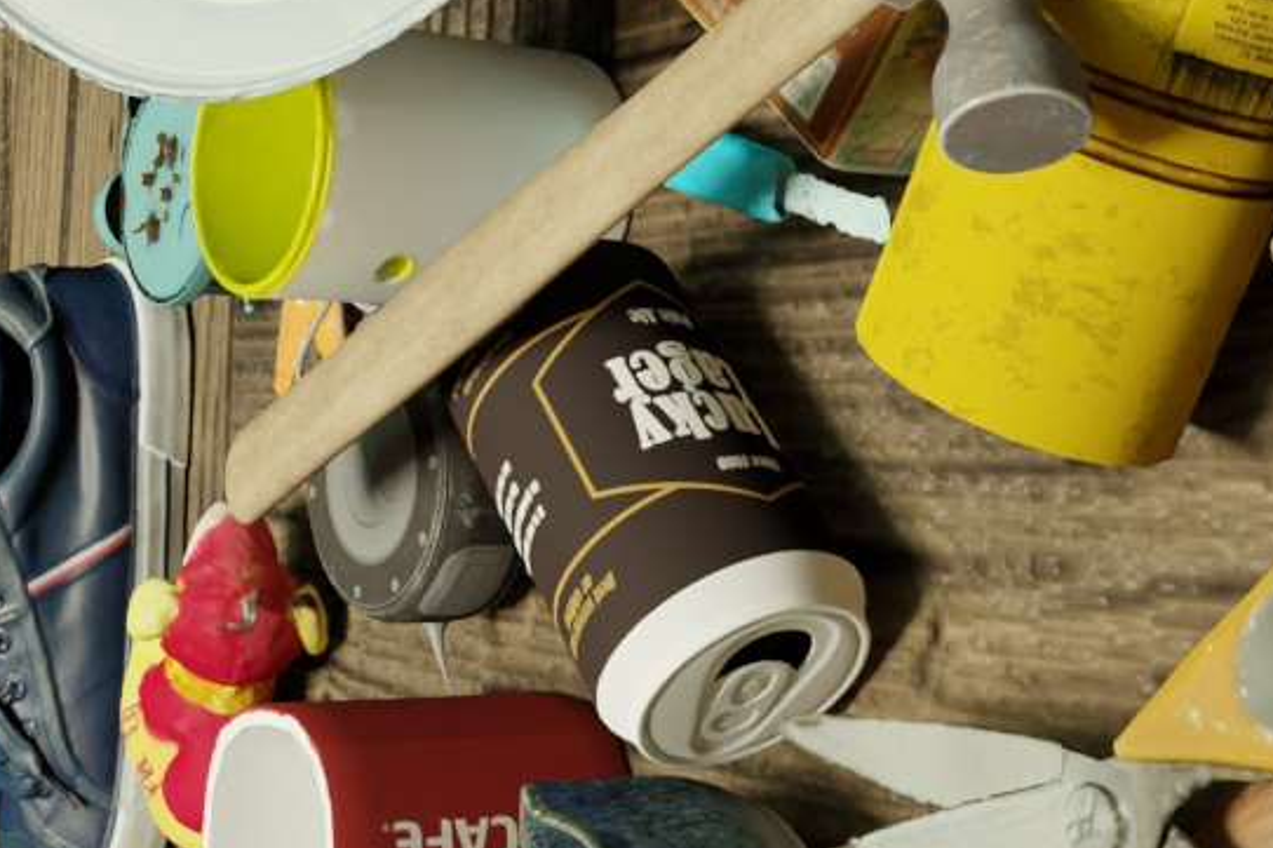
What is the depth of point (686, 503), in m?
0.517
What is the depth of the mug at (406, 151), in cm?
63.2
